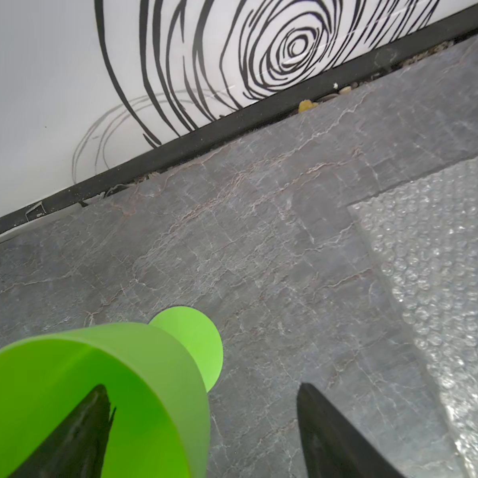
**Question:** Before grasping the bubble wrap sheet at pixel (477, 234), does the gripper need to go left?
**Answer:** no

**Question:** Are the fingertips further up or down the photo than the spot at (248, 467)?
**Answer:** up

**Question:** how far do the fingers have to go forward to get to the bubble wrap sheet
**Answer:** ~131 mm

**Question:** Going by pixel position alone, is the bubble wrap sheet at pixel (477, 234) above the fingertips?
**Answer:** yes

